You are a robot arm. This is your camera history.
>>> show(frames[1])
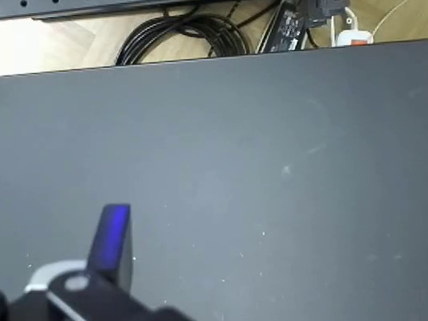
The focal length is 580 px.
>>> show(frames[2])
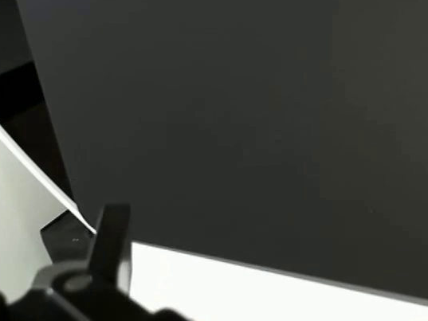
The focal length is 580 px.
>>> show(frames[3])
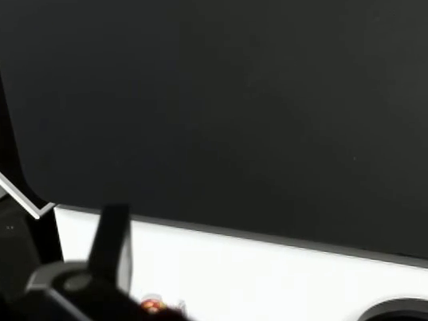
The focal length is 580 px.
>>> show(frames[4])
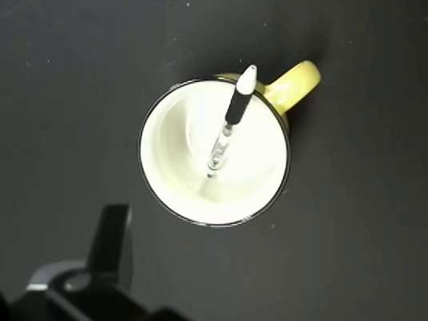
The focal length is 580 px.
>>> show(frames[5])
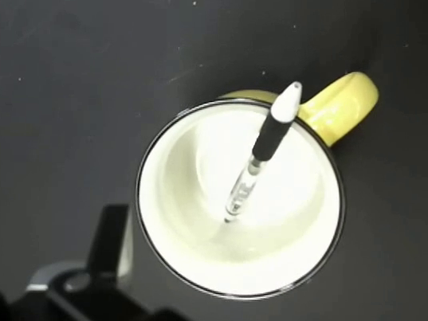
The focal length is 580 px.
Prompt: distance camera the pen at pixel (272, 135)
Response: 0.25 meters

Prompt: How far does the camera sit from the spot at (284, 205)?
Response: 0.31 meters

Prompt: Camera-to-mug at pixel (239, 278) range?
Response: 0.28 meters

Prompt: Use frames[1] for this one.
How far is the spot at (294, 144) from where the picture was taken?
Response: 0.61 meters

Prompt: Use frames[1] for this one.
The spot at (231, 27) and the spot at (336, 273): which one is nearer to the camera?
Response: The spot at (336, 273)

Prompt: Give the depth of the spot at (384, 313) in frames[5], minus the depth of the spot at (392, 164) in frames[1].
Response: -0.24 meters

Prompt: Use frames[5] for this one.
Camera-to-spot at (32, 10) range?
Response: 0.35 meters

